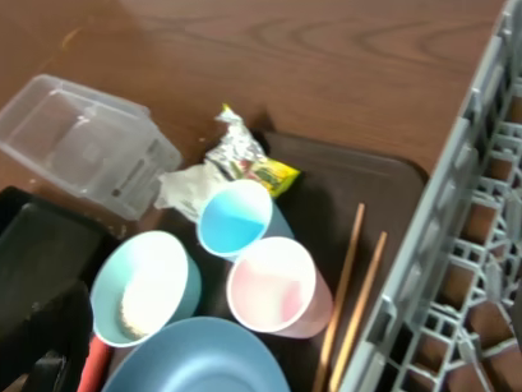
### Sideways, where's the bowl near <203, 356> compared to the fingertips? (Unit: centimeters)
About 9.6 cm left, I think.

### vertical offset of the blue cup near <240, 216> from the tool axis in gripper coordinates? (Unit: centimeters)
It's 15.4 cm down in the gripper's frame.

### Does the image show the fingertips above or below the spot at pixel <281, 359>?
The fingertips appear above the spot at pixel <281, 359> in the image.

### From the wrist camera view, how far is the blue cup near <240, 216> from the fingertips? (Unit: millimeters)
Approximately 331 mm.

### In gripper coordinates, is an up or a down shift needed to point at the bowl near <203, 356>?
Go down.

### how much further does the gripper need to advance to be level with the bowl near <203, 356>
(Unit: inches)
Roughly 8.1 in.

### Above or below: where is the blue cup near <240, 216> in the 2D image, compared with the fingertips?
The blue cup near <240, 216> appears above the fingertips in the 2D image.

